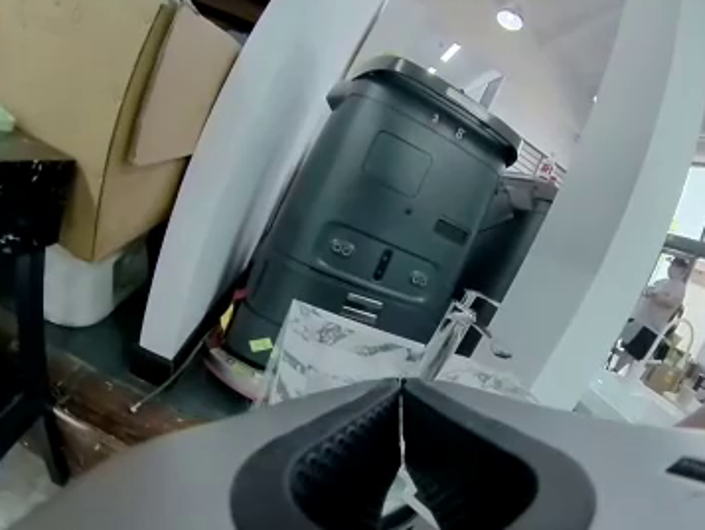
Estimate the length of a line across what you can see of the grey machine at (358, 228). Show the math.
Real span ≈ 54.3 cm
Edges: (284, 193), (459, 276)
Span in the image = √((459 - 284)² + (276 - 193)²) = 194 px
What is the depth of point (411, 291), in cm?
81.6
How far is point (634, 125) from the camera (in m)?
0.587
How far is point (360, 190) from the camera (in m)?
0.726
